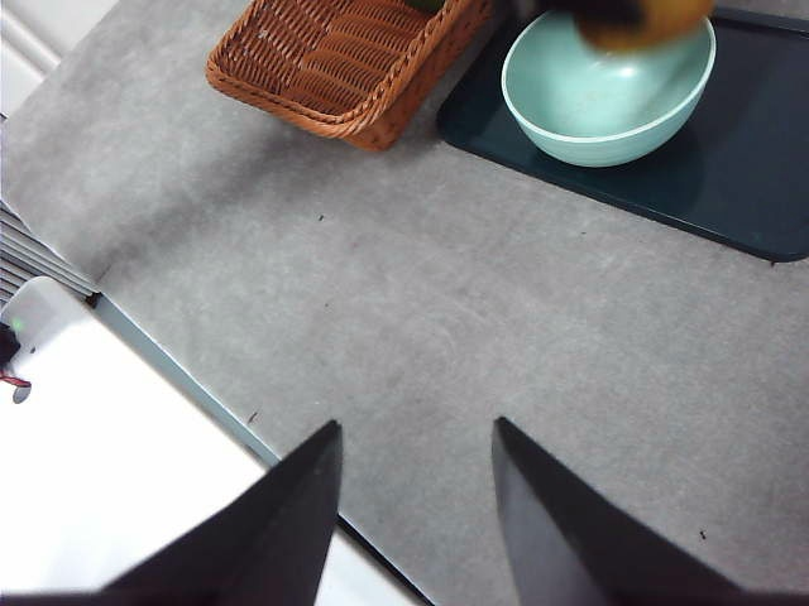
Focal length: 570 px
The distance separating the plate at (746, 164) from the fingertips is 312 mm.
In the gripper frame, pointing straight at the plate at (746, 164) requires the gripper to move up.
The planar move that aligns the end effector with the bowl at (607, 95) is 131 mm right and 62 mm up.
